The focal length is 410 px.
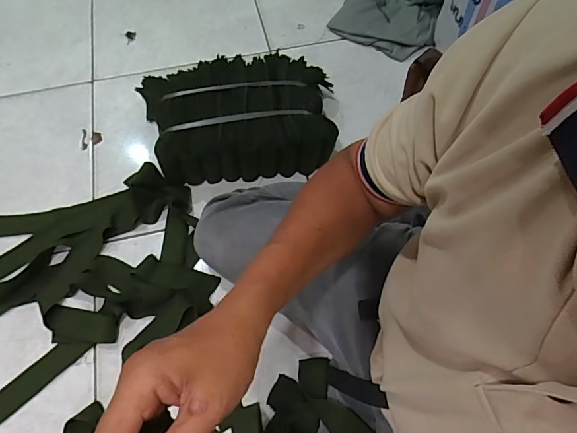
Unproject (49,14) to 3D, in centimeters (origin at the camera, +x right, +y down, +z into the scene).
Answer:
(-62.3, -52.6, 106.3)

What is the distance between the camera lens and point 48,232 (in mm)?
735

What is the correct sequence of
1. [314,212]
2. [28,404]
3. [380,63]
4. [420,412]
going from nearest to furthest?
[420,412]
[314,212]
[28,404]
[380,63]

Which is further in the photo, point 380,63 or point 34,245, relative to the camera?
point 380,63

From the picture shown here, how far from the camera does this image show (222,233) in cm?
60.4

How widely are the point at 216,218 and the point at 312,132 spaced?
0.239 meters

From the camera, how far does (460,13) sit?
0.711 m

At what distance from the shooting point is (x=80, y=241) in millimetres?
719

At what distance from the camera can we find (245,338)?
0.869 feet

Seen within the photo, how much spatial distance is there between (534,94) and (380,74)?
0.721 metres

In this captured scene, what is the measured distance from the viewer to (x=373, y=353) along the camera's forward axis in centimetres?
47.5

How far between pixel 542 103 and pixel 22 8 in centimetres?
128.4

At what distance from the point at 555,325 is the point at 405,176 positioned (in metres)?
0.169

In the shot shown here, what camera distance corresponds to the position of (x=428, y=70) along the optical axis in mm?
718

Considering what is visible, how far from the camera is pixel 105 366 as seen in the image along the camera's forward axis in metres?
0.621

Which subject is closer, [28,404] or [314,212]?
[314,212]

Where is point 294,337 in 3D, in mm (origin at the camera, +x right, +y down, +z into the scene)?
(10, 191, 644)

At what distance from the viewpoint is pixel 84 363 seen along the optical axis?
630mm

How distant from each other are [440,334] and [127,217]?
0.607 m

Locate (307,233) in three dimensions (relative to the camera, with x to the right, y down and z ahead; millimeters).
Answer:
(17, 15, 360)

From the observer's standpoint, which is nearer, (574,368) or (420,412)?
(574,368)

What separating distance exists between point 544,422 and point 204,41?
967 mm

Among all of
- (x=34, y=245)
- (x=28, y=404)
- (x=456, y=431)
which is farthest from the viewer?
(x=34, y=245)
